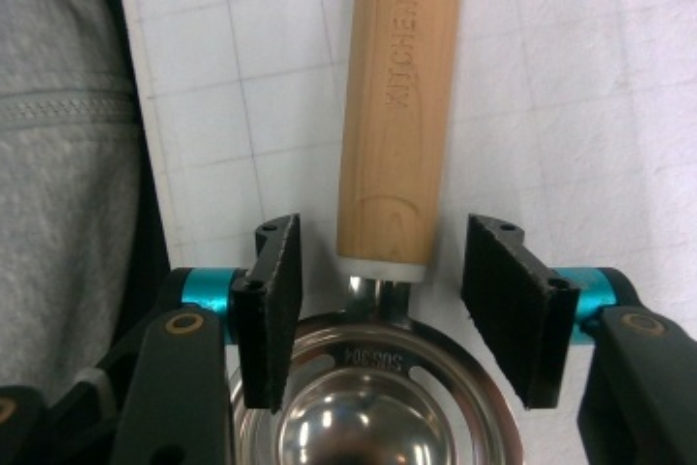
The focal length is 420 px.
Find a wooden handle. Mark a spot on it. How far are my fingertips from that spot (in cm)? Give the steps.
Where the fingertips would meet: at (373, 256), depth ≈ 11.2 cm
Wooden handle: at (405, 30), depth ≈ 9.2 cm
Forward = object depth - fingertip depth = 9.2 - 11.2 = -2.0 cm
Right of the fingertips ≈ 0.5 cm
Down from the fingertips ≈ -5.1 cm
Total distance = √(forward² + right² + down²) = √((-2.0)² + 0.5² + (-5.1)²) = 5.5 cm
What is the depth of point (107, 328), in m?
0.204
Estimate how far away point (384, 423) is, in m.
0.083
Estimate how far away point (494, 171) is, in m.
0.107
